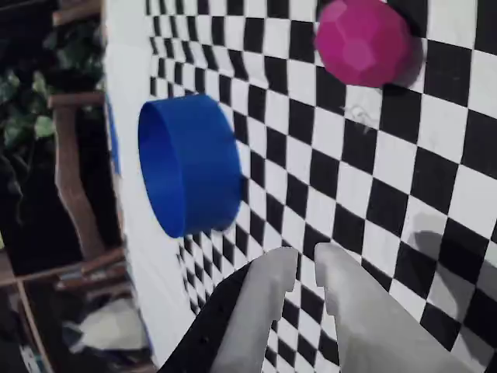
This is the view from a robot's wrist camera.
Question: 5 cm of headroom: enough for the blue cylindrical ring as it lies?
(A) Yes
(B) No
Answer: (A)

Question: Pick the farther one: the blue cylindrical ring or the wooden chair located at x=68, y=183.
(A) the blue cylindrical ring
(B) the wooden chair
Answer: (B)

